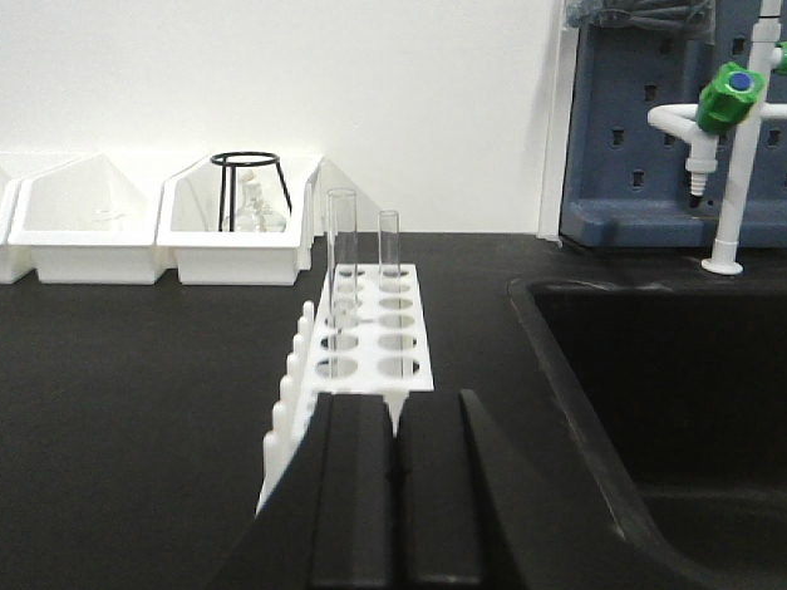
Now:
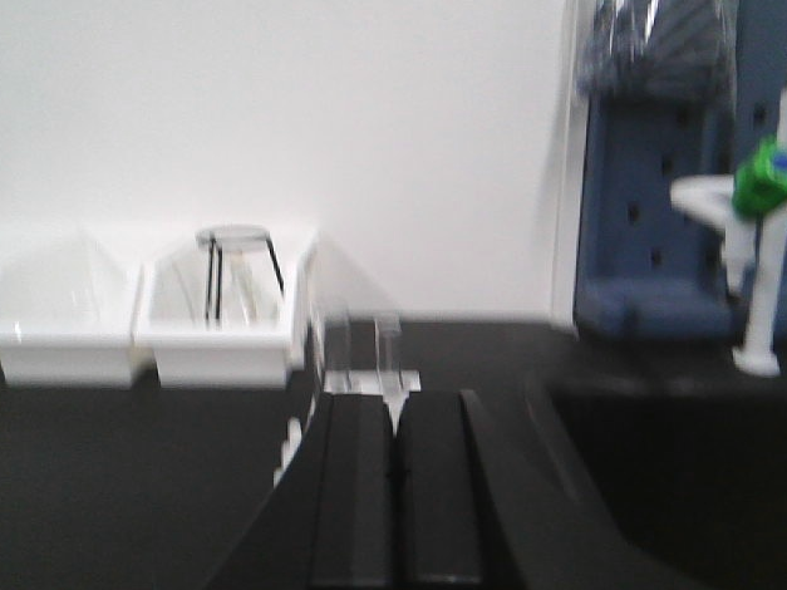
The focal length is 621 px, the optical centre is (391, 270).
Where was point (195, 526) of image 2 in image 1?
[225, 386]
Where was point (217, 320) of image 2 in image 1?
[231, 230]
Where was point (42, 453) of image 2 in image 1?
[85, 336]
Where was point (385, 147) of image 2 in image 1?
[386, 73]
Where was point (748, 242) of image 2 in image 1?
[710, 151]
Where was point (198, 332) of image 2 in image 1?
[214, 239]
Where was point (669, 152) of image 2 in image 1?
[652, 78]
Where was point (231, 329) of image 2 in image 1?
[244, 237]
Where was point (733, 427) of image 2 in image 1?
[696, 325]
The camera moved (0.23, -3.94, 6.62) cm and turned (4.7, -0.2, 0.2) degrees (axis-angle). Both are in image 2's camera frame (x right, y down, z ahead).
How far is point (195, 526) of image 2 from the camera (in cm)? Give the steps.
In image 1: (225, 386)
Lens distortion: small
Without the rotation = (225, 386) rotated by (-4.7, 0.2, -0.2) degrees = (225, 440)
Disparity in y = 440 - 526 = -86 px
Pixels from centre = 440 - 270 = 170 px
Depth = (focal length × move down - pixels from centre × move ahead) / disparity = (621 × (-3.94) - 170 × 6.62) / (-86) = (-2446.74 - 1125.4) / (-86) = -3572.14 / (-86) = 41.5 cm
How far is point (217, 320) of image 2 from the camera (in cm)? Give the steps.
In image 1: (231, 230)
Lens distortion: small
Without the rotation = (231, 230) rotated by (-4.7, 0.2, -0.2) degrees = (234, 282)
Disparity in y = 282 - 320 = -38 px
Pixels from centre = 282 - 270 = 12 px
Depth = (focal length × move down - pixels from centre × move ahead) / disparity = (621 × (-3.94) - 12 × 6.62) / (-38) = (-2446.74 - 79.44) / (-38) = -2526.18 / (-38) = 66.5 cm
